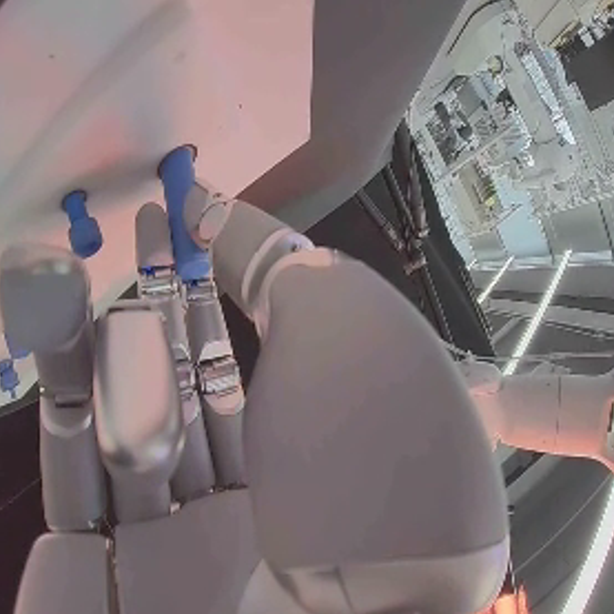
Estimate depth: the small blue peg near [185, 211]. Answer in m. approximately 0.113 m
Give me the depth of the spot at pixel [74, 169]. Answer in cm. approximately 8.3 cm
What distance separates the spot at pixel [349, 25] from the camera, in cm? approximately 12.8 cm
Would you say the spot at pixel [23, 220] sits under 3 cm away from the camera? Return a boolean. false
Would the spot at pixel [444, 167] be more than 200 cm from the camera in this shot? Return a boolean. true
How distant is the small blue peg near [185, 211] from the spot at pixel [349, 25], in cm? approximately 11.3 cm
